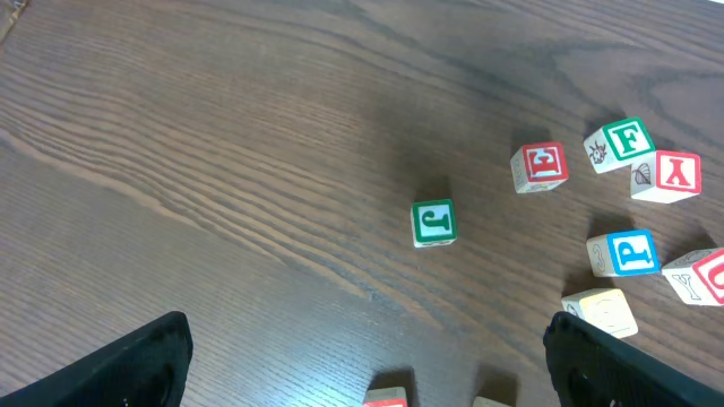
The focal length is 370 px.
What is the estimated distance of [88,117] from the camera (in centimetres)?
35.4

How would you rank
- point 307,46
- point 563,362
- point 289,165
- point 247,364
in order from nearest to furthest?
1. point 563,362
2. point 247,364
3. point 289,165
4. point 307,46

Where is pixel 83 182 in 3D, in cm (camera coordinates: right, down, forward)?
(-26.2, -2.0, 33.8)

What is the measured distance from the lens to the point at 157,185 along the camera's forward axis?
330mm

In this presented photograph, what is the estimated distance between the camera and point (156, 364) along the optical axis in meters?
0.084

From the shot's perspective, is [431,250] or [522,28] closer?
[431,250]

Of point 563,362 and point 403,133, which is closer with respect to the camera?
point 563,362

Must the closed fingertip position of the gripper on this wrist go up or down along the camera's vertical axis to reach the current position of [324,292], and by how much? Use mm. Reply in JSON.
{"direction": "down", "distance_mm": 37}

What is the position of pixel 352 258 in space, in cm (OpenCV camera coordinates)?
(-1.0, 4.4, 30.0)

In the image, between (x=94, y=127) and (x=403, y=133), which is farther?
(x=94, y=127)

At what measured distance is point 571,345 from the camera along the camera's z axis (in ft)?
0.267

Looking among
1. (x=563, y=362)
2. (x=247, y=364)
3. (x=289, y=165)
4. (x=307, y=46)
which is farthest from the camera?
(x=307, y=46)

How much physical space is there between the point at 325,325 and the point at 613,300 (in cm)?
20.8

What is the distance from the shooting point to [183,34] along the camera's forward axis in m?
0.367

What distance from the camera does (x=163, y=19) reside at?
37.4cm

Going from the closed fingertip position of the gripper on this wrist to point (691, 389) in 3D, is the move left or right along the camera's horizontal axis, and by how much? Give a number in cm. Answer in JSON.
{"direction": "right", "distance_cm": 5.3}

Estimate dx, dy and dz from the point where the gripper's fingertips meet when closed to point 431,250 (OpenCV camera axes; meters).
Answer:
(0.055, 0.004, 0.201)

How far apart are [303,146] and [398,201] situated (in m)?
0.098

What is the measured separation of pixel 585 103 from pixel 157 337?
0.350 meters

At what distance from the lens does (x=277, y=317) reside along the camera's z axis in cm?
29.5

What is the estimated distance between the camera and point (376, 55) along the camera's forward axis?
0.341m

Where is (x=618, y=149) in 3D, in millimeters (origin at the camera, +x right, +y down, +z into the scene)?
(188, -40, 270)

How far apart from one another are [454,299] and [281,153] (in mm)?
191

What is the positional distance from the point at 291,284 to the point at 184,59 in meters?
0.247

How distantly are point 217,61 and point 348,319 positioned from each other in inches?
10.72

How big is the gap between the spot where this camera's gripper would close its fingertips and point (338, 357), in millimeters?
208

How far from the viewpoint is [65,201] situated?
1.100ft
